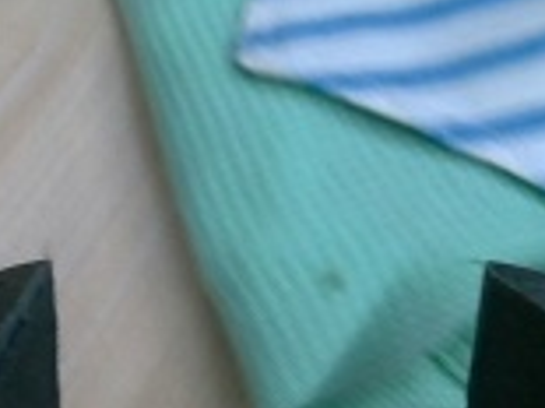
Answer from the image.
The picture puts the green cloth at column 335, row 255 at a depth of 133 millimetres.
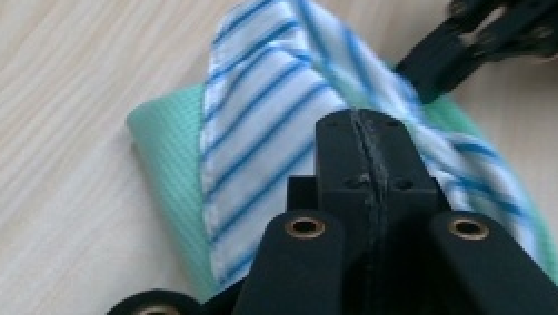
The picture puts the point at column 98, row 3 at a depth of 254 millimetres.
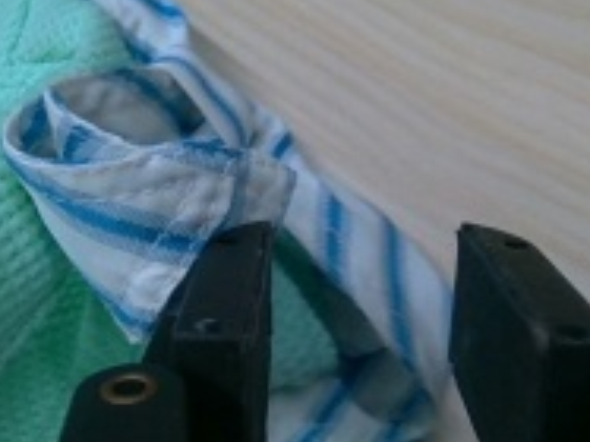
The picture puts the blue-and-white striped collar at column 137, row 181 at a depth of 92 millimetres.
